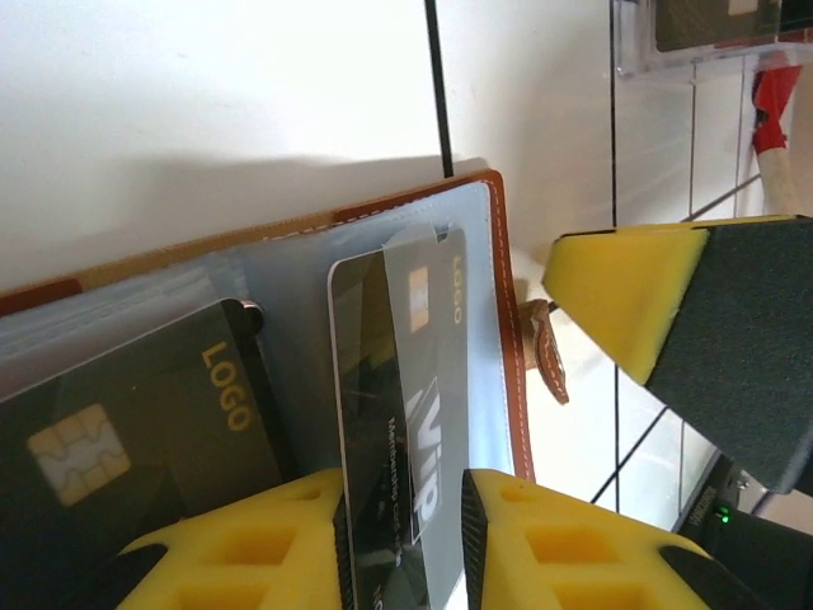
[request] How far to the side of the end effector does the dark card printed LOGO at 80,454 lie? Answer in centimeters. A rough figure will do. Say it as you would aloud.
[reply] left: four centimetres
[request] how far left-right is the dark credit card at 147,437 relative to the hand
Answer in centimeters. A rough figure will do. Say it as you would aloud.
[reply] left: four centimetres
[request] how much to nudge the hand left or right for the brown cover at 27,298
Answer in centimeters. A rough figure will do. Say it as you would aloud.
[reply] left: five centimetres
